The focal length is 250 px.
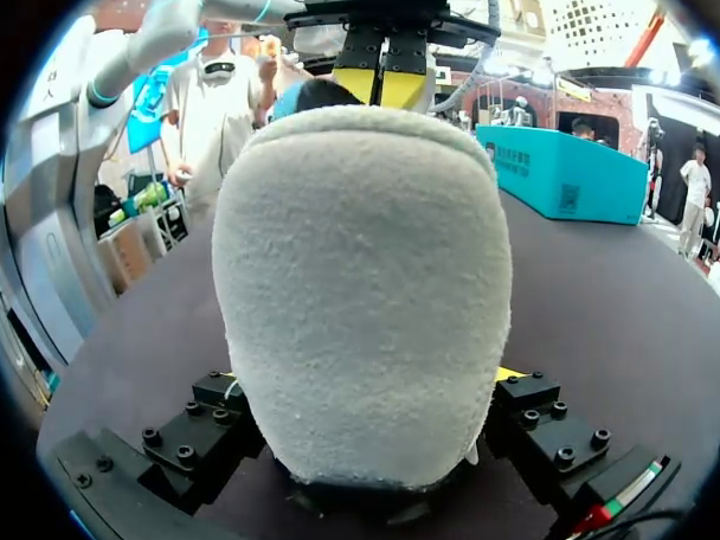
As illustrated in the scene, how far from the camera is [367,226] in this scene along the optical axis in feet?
0.13

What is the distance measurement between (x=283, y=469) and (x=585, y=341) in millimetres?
204

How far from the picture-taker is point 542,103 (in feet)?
11.73

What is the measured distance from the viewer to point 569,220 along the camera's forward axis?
294 mm

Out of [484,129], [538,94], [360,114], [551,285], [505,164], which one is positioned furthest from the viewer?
[538,94]

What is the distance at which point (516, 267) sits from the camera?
20.7cm

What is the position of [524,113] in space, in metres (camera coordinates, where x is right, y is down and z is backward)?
(2.893, -2.866, -3.104)

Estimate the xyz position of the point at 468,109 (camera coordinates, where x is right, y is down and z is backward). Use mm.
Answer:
(2457, -3776, -4545)

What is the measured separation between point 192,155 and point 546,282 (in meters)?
1.10

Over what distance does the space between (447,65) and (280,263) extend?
6.88m

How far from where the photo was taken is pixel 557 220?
29.6cm

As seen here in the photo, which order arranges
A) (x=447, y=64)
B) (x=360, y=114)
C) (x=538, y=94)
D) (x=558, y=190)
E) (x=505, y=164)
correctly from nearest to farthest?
1. (x=360, y=114)
2. (x=558, y=190)
3. (x=505, y=164)
4. (x=538, y=94)
5. (x=447, y=64)

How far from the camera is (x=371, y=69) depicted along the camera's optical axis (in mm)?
91

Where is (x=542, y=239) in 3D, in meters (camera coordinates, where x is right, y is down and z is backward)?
(0.226, -0.038, -0.248)

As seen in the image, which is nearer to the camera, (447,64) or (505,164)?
(505,164)

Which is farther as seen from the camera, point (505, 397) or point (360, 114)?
point (505, 397)

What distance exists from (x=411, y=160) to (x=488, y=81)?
6.60 metres

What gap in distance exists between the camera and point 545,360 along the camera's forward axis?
11.7 centimetres

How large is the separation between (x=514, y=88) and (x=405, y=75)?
6.49 m

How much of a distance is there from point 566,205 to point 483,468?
38.9 cm

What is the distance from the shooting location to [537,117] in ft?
12.22

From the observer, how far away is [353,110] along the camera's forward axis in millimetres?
41

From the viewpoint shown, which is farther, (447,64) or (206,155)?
(447,64)
